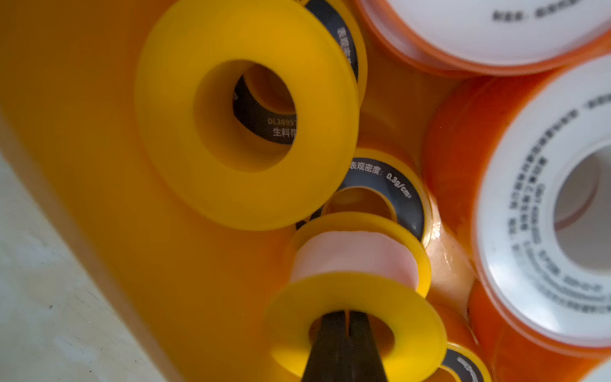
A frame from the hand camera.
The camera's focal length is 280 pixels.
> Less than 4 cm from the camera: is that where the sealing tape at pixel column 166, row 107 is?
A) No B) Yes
A) No
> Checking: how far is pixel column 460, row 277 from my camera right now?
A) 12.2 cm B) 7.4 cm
A) 12.2 cm
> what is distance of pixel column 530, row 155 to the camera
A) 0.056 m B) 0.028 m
A) 0.056 m
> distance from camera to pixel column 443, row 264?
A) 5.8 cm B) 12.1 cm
B) 12.1 cm
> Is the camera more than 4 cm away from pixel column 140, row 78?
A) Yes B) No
A) Yes
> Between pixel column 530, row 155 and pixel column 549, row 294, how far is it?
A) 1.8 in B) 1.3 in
B) 1.3 in
